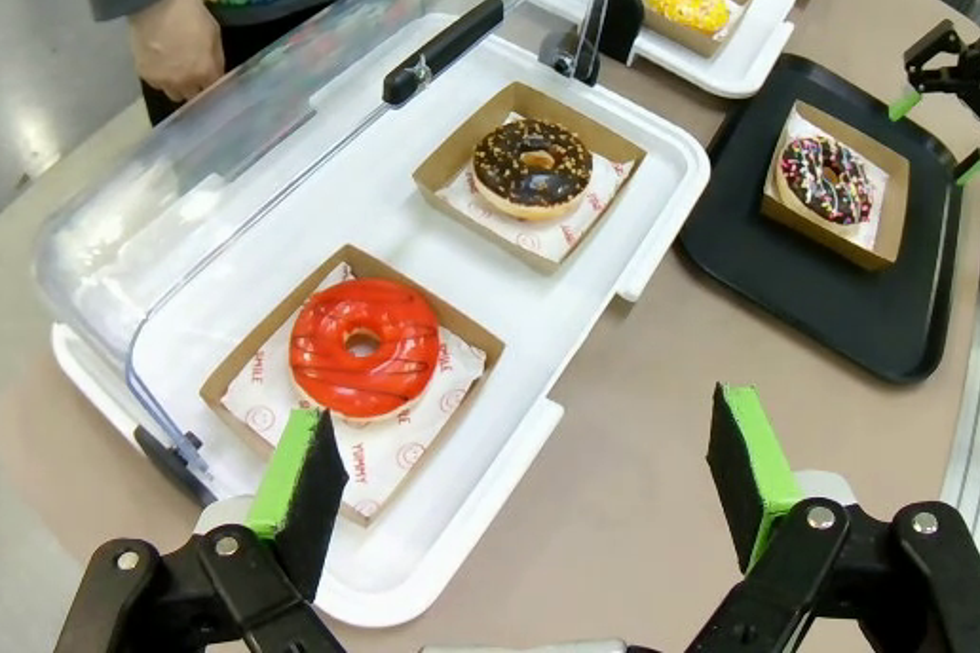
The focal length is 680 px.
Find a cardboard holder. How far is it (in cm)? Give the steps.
Position in the image: (517, 97)
Edge pixels: (457, 129), (606, 218)
Apparent size = sqrt((606 - 457)^2 + (218 - 129)^2) = 174 px
Physical size ≈ 13.5 cm
Depth = focal length * physical size / apparent size = 680 * 13.5 / 174 = 52.8 cm
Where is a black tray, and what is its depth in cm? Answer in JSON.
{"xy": [885, 319], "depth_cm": 50.8}
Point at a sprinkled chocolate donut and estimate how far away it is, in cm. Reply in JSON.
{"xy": [821, 169], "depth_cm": 56.5}
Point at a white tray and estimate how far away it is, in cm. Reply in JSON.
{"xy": [386, 568], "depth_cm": 35.7}
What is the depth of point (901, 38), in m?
0.790
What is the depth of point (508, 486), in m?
0.384
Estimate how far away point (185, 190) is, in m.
0.307
